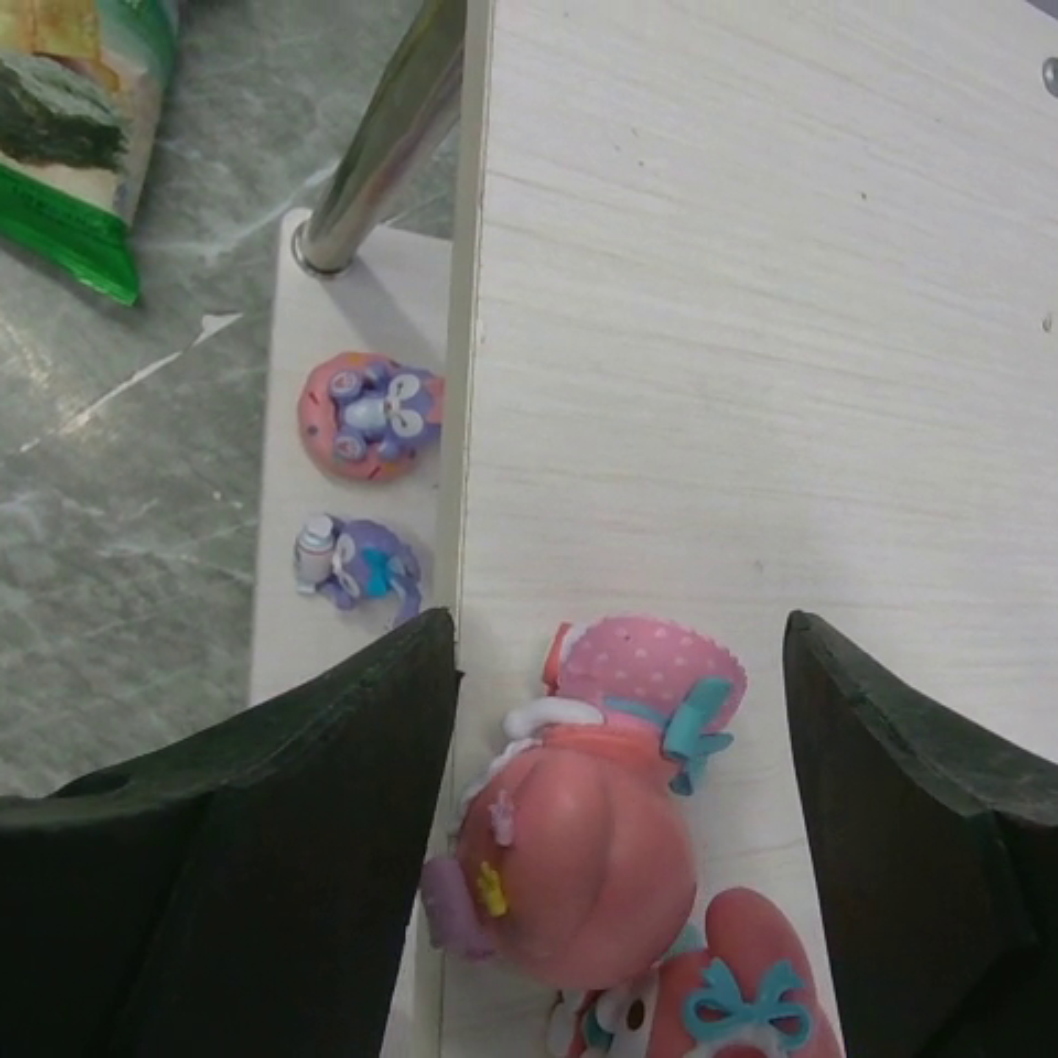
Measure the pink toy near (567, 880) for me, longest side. 2.5 inches
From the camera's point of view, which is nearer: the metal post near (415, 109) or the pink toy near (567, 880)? the pink toy
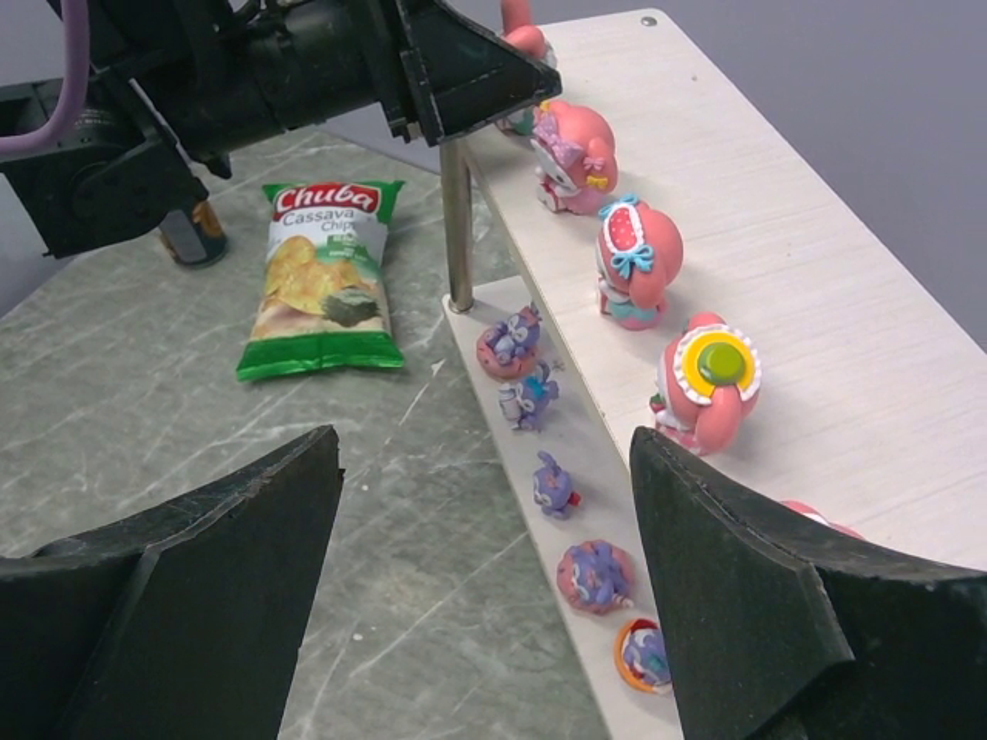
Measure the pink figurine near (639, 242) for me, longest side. 2.4 inches
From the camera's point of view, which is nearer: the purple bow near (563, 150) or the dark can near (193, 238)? the purple bow
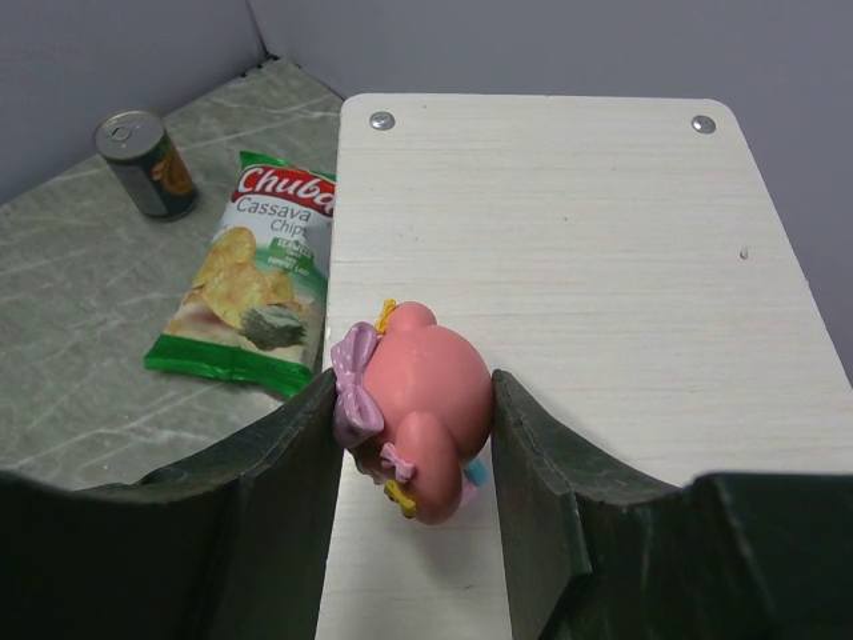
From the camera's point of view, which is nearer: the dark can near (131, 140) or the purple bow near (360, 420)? the purple bow
